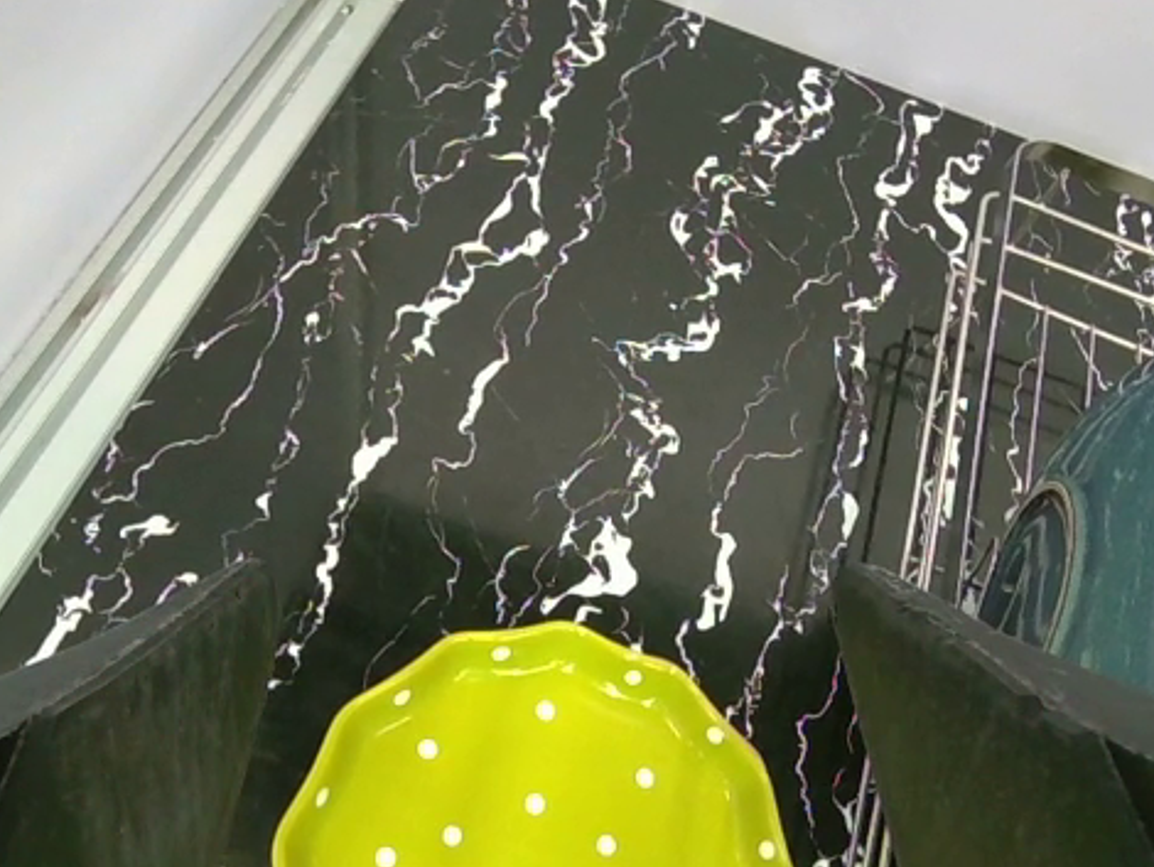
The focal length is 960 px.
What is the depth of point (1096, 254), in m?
0.615
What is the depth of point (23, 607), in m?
0.397
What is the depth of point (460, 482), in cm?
46.0
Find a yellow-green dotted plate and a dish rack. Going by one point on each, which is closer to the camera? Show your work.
Yellow-green dotted plate: pixel (531, 846), depth ≈ 36.6 cm
Dish rack: pixel (1059, 300), depth ≈ 59.0 cm
Comparison: 36.6 < 59.0
Closer: yellow-green dotted plate
